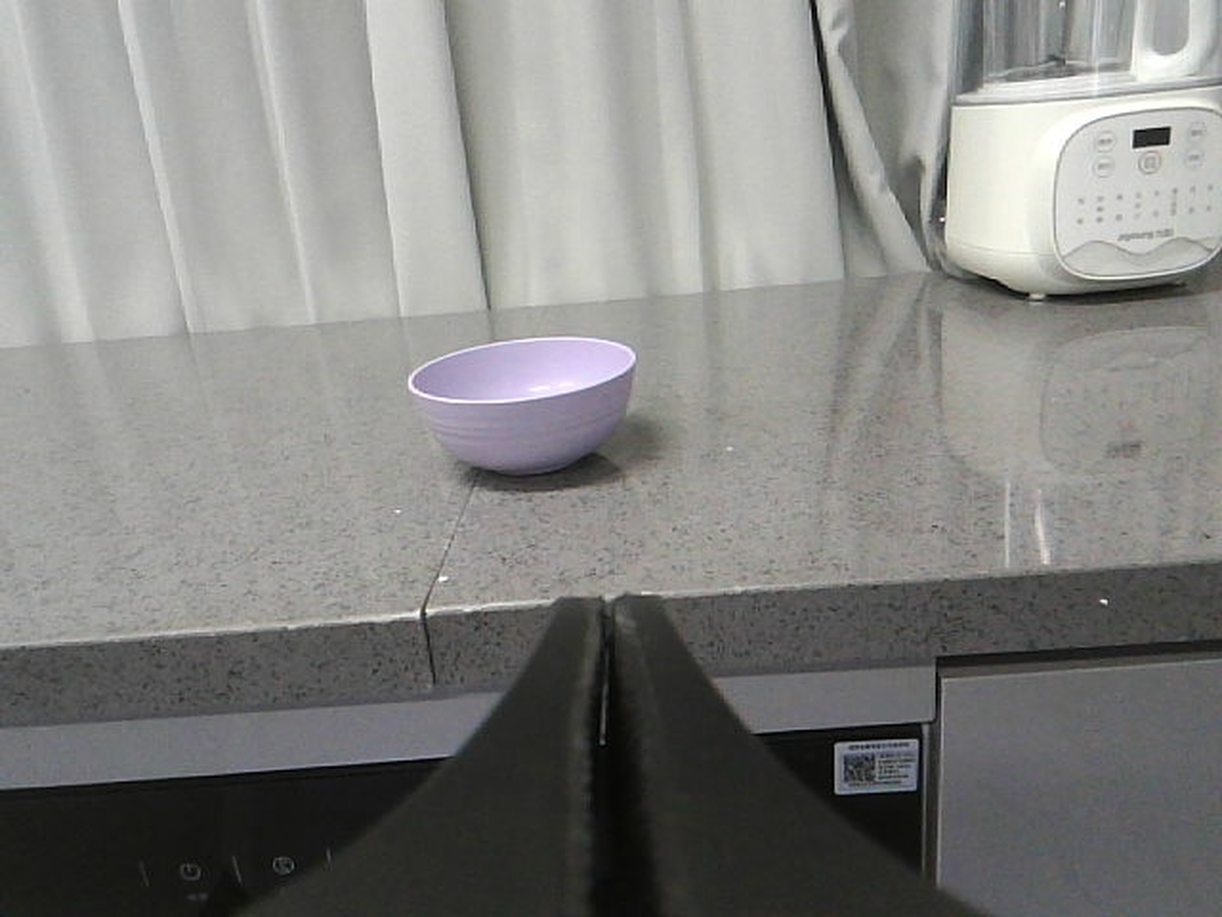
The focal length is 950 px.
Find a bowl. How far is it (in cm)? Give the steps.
Location: (527, 405)
Endpoints: (424, 418), (629, 395)
Apparent span = √((629 - 424)² + (418 - 395)²) = 206 px
Actual span ≈ 11.4 cm
Distance = focal length × actual span / apparent span = 950 × 11.4 / 206 = 52.6 cm
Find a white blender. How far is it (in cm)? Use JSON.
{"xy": [1083, 170], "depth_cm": 75.7}
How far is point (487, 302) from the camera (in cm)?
102.0
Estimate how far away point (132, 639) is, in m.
0.418
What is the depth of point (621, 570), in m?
0.431
